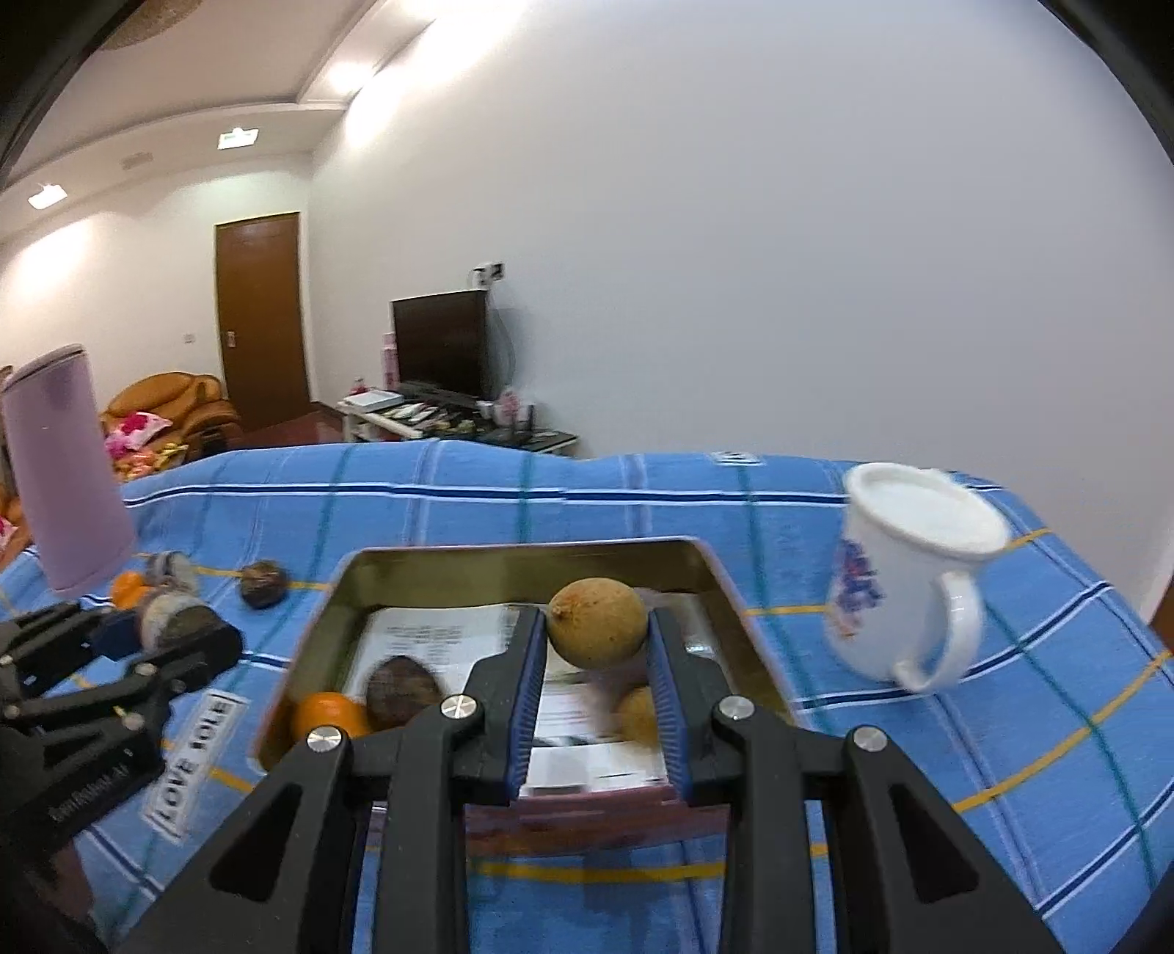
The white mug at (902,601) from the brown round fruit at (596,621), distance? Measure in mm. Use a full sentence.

The straight-line distance between the white mug at (902,601) and the brown round fruit at (596,621) is 163 millimetres.

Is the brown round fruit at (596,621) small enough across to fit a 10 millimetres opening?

No.

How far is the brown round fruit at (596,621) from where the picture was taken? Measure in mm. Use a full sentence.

The camera depth at the brown round fruit at (596,621) is 110 millimetres.

